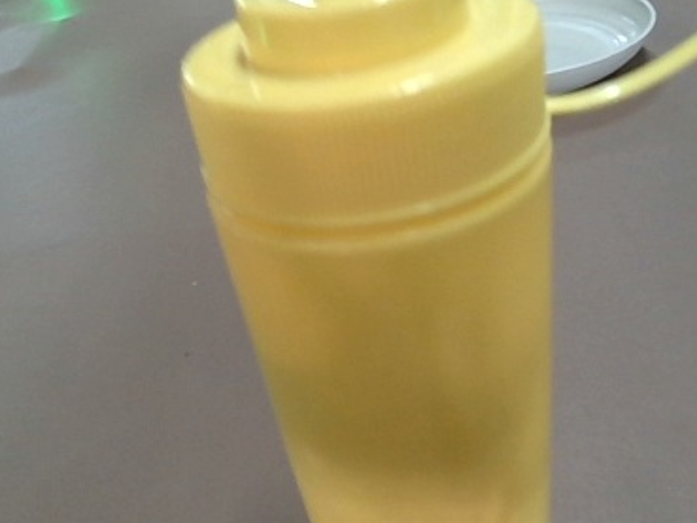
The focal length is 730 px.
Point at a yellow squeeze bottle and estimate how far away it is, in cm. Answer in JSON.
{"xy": [369, 116], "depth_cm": 10.1}
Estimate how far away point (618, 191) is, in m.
0.367
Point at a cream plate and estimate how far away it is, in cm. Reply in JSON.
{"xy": [595, 25], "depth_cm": 53.4}
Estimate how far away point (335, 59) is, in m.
0.103
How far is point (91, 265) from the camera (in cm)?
40.5
